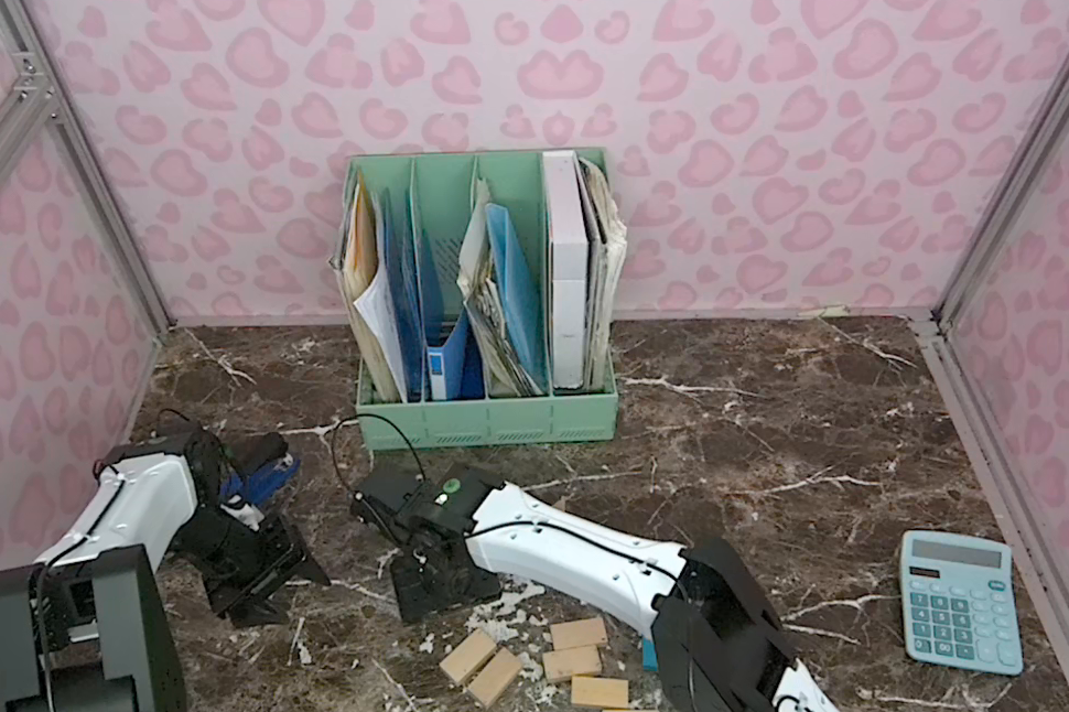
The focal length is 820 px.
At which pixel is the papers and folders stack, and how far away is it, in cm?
(500, 317), 97.0 cm
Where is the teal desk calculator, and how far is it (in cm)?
(960, 593), 92.6 cm
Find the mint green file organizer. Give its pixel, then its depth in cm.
(483, 283), 95.6 cm
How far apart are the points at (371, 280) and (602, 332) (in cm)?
30.7
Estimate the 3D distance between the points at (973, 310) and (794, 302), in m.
0.26
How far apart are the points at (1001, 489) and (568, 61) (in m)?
0.78
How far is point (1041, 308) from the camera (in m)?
1.08
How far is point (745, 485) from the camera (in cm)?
104.7
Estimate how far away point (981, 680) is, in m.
0.89
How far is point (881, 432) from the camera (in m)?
1.10
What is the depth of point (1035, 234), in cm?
108.3
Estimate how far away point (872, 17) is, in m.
0.94
